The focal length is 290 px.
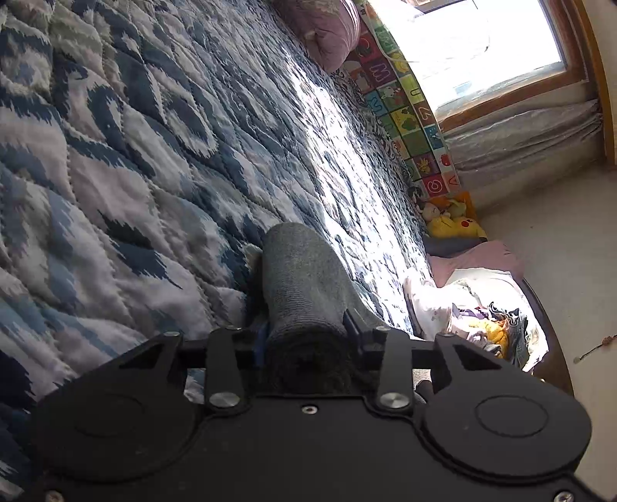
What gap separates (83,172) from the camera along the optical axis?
0.340 feet

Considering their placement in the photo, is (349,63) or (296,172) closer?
(296,172)

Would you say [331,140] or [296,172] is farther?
[331,140]

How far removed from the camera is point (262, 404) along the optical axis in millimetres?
59

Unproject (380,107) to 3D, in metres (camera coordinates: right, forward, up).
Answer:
(0.440, 1.596, 0.876)

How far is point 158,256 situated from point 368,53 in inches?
68.26

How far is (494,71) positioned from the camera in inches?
52.35

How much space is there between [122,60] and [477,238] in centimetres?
192.8

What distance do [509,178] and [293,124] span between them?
2.033m

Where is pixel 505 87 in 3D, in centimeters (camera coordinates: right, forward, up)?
(130.9, 136.5, 107.4)

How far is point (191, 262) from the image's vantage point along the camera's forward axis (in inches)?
5.98

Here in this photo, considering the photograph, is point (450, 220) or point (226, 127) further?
point (450, 220)

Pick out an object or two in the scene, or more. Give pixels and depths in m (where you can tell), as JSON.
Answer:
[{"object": "grey garment", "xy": [305, 278]}, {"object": "colourful alphabet mat", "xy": [400, 96], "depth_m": 1.506}, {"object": "purple pillow", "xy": [320, 30], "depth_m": 0.898}]

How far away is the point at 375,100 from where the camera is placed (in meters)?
1.574

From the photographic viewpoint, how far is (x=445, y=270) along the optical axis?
4.732 feet

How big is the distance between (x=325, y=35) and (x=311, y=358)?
1197 mm

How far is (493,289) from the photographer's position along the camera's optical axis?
1039 millimetres

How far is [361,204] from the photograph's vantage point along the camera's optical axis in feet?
1.863
